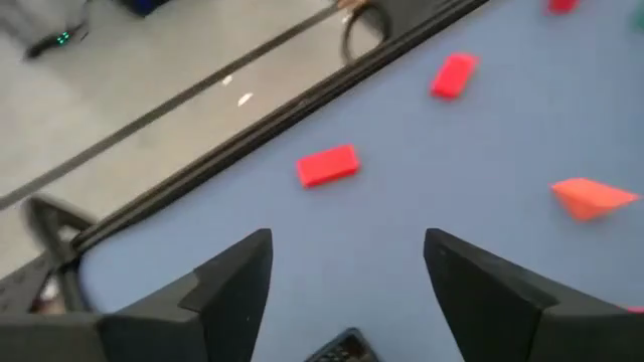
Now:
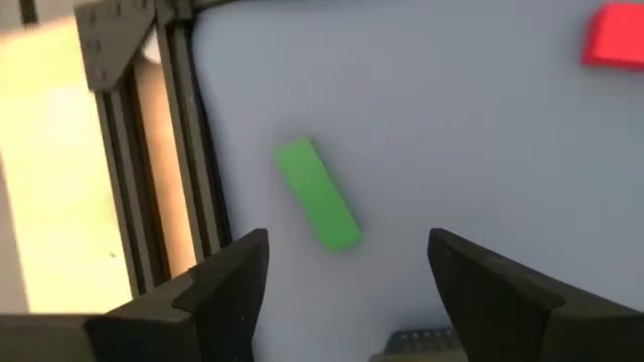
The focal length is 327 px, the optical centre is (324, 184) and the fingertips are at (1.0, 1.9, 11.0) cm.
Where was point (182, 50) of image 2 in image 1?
[71, 281]
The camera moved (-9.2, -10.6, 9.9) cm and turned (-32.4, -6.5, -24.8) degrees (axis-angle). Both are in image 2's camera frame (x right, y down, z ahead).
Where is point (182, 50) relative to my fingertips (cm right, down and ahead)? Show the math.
In image 1: (71, 281)
Lens distortion: small
Without the rotation = (71, 281) rotated by (32.4, 6.5, 24.8) degrees = (130, -14)
Shift in y = -14 - 50 = -64 px
Pixels from centre = -14 - 184 = -198 px
Depth = (focal length * move down - pixels from centre * move ahead) / shift = (327 * (-10.6) - (-198) * 9.9) / (-64) = (-3466.2 - (-1960.2)) / (-64) = -1506 / (-64) = 23.5 cm
Right of the camera ~ -10.4 cm
Down from the camera ~ -9.7 cm
Offset = (right, down, depth) - fingertips = (-10.4, -9.7, 23.5) - (1.0, 1.9, 11.0) = (-11.4, -11.6, 12.5) cm
Between the fingers? no
